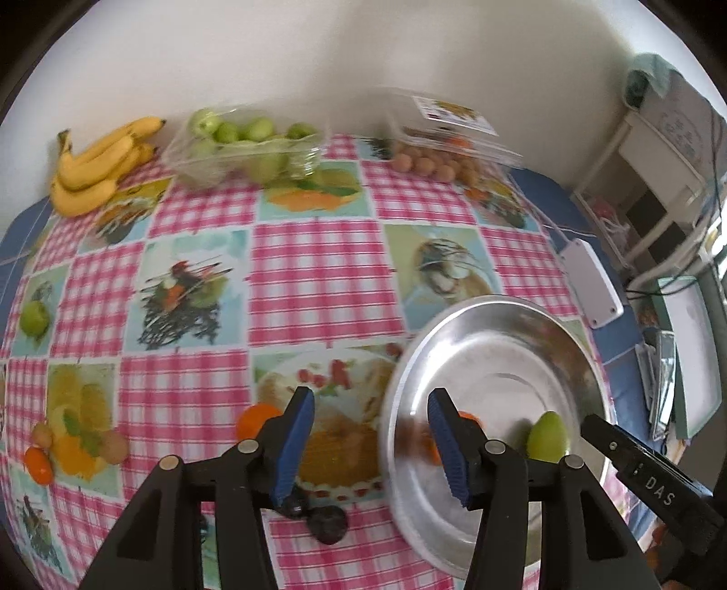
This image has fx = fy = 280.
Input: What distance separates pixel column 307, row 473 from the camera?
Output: 16.5 cm.
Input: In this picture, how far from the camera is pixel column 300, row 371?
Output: 19.5 cm.
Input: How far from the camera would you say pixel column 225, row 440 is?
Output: 16.3 cm.
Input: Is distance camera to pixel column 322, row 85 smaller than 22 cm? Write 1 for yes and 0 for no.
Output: 0
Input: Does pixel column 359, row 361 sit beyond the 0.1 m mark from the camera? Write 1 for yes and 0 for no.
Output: 1
